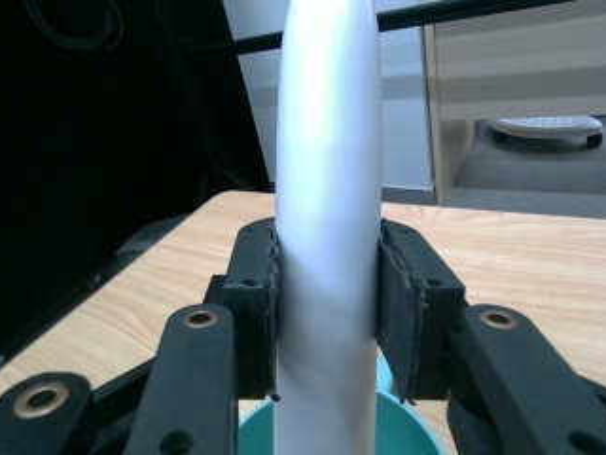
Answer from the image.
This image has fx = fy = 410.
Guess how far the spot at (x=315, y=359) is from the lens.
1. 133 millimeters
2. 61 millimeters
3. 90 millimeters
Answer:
3
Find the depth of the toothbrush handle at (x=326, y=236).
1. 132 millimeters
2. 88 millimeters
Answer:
2
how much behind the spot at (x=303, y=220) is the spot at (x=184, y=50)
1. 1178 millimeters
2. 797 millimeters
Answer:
1
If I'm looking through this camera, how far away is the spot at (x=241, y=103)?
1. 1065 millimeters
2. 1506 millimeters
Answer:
2
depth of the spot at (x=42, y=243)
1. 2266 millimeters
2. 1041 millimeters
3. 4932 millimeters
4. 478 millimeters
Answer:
2
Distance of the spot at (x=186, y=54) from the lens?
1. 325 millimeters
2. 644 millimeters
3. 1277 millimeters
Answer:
3
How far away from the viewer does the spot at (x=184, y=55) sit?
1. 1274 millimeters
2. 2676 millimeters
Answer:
1
